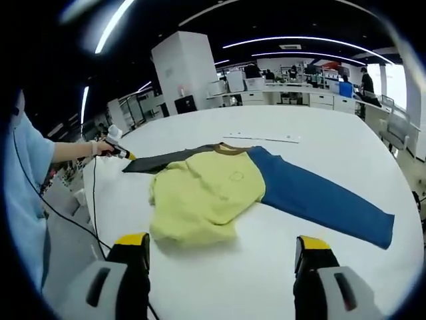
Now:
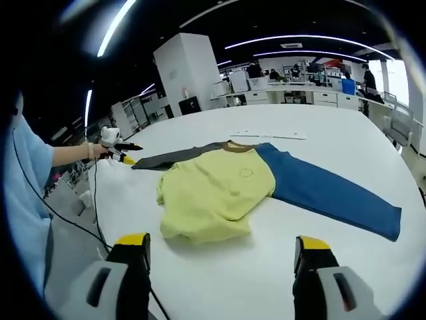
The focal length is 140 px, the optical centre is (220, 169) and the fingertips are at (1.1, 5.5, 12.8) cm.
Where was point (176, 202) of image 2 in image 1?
[166, 204]
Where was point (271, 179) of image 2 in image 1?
[262, 184]
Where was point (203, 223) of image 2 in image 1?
[191, 226]
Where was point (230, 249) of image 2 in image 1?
[217, 253]
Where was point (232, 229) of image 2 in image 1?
[219, 233]
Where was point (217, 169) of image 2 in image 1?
[208, 172]
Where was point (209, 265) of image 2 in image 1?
[197, 267]
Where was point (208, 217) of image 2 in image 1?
[195, 221]
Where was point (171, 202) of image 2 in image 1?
[161, 203]
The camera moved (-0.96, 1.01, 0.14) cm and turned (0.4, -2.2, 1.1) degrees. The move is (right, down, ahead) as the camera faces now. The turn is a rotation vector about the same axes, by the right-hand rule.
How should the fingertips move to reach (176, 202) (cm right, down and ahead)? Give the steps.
In image 1: (166, 204)
Lens distortion: small
With the camera's turn undone = (166, 204) rotated by (-0.4, 2.2, -1.1) degrees = (173, 206)
Shift in y = 206 - 202 = 4 px, too small to triangulate
Depth ~ 28.0 cm
Right of the camera ~ -9.3 cm
Down from the camera ~ 6.8 cm
From the fingertips = (right, down, depth) - fingertips = (-9.3, 6.8, 28.0) - (1.1, 5.5, 12.8) = (-10.4, 1.3, 15.2) cm
Is that point where the fingertips would close? no
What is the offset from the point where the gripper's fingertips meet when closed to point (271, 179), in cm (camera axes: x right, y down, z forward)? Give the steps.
In image 1: (262, 184)
Lens distortion: small
With the camera's turn undone = (262, 184) rotated by (-0.4, 2.2, -1.1) degrees = (268, 184)
Shift in y = 184 - 179 = 5 px, too small to triangulate
Depth ~ 28.3 cm
Right of the camera ~ 10.9 cm
Down from the camera ~ 2.1 cm
From the fingertips = (right, down, depth) - fingertips = (10.9, 2.1, 28.3) - (1.1, 5.5, 12.8) = (9.8, -3.4, 15.5) cm
Is that point where the fingertips would close? no
